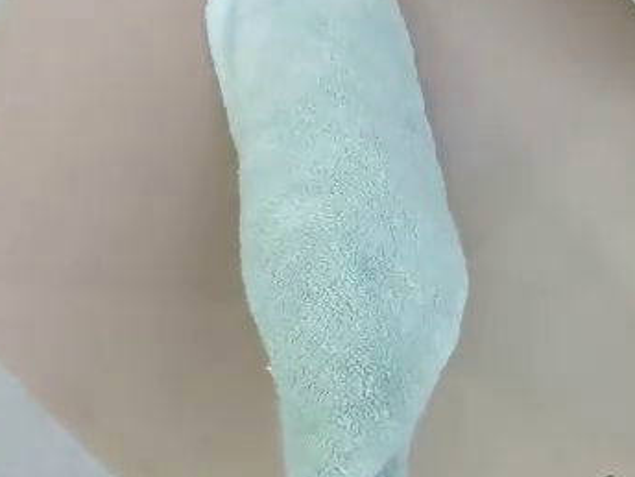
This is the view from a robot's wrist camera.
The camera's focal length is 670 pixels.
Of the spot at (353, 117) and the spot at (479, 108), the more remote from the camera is the spot at (479, 108).
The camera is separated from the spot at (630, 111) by 31.1cm.
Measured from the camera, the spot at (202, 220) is 33.2cm away.
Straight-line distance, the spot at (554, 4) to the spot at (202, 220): 20.5cm.
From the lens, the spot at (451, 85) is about 31.4cm away.
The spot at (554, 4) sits 30.4cm from the camera.
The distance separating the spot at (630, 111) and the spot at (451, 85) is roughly 9.4cm.
